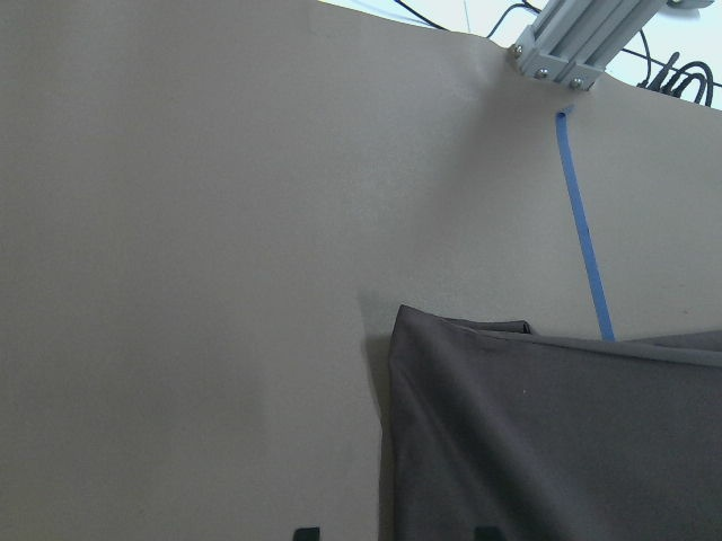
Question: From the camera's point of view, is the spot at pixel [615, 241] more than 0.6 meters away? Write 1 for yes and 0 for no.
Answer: 0

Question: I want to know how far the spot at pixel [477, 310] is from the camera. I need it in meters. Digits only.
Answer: 0.313

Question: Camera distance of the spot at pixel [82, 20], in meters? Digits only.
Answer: 0.310

